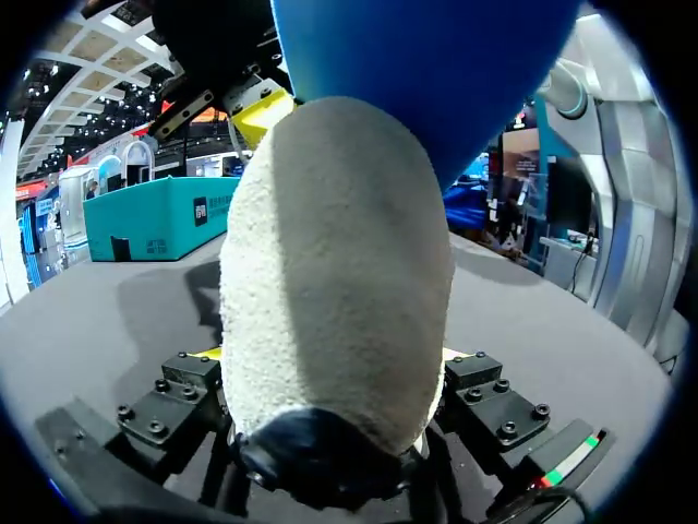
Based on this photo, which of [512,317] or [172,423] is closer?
[172,423]

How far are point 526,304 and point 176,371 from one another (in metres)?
0.314

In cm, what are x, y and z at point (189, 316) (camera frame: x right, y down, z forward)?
(-14.3, 5.3, 18.1)

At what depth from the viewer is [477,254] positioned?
15.44 inches

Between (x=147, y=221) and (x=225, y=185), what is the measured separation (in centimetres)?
25.4

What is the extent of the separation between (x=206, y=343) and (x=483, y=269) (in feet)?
1.228

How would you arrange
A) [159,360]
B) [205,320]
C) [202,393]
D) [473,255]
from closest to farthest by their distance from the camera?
[202,393] < [159,360] < [205,320] < [473,255]

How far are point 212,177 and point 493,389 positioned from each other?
0.553 meters

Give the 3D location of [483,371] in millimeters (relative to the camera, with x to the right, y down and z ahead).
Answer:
(53, 41, 66)

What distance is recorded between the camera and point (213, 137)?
422.7 cm

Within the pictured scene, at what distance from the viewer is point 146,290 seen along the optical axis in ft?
0.707

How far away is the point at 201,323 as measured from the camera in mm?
172

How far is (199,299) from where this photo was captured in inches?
8.35

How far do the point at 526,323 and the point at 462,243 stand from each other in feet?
1.094

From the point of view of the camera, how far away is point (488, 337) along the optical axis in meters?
0.157

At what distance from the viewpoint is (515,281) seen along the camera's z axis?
0.269 metres

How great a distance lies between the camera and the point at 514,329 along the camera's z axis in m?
0.163

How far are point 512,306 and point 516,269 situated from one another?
164mm

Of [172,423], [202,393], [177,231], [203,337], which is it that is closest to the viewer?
[172,423]

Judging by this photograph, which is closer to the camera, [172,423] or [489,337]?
[172,423]

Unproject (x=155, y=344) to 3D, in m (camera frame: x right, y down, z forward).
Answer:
(-0.149, 0.068, 0.133)

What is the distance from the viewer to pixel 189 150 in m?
4.131

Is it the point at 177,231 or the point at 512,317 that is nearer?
the point at 512,317
